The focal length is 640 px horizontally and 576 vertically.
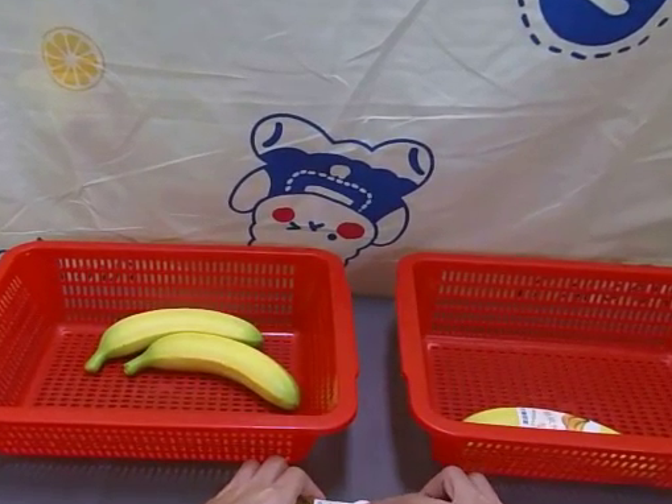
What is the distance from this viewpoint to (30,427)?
46.2 centimetres

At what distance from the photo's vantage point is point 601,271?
740 mm

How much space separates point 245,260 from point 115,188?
0.543ft

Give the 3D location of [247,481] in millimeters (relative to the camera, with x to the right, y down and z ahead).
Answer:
(-65, 188, 453)

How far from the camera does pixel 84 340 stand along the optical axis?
67.2 centimetres

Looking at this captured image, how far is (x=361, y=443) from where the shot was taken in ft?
1.932

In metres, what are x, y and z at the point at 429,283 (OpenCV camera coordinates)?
(0.093, 0.037, 0.663)

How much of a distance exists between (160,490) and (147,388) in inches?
5.15

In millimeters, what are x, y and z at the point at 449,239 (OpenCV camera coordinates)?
(120, -13, 713)

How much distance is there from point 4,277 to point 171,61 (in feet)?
0.913

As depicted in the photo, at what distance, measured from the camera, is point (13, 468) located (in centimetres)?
52.2

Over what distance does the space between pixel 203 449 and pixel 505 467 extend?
0.251 meters

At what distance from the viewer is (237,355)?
0.616 meters

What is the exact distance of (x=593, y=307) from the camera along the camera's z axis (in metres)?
0.796

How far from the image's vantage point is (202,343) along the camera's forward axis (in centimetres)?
63.0

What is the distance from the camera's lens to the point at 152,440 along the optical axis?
46.5cm

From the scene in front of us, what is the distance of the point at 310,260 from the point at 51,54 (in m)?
0.330
